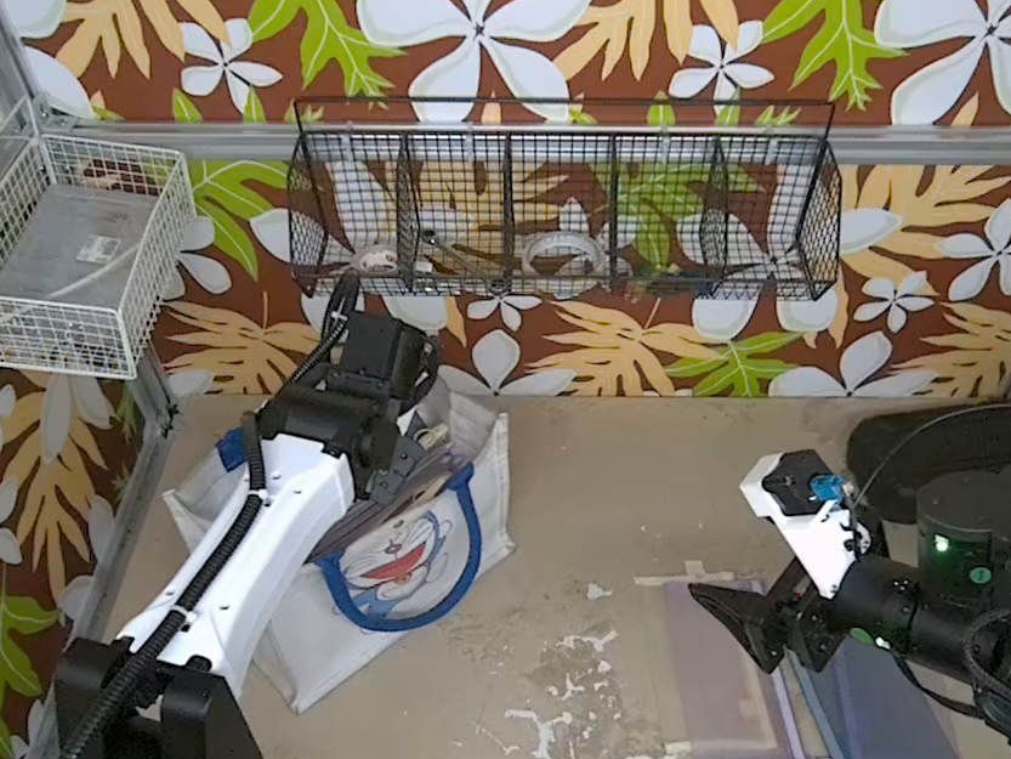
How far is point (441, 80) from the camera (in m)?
0.918
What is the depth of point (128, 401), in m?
1.213
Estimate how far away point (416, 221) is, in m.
1.013
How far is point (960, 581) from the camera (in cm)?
48.0
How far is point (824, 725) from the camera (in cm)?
93.2
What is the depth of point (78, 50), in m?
0.894
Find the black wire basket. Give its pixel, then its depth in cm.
(410, 196), 98.5 cm
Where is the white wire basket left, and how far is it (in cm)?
(43, 250), 87.6 cm
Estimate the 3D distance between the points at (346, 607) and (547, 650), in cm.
25.5
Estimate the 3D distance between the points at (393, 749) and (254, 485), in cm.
45.9
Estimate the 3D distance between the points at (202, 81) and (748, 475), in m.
0.726
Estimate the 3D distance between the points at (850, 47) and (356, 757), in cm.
87.8
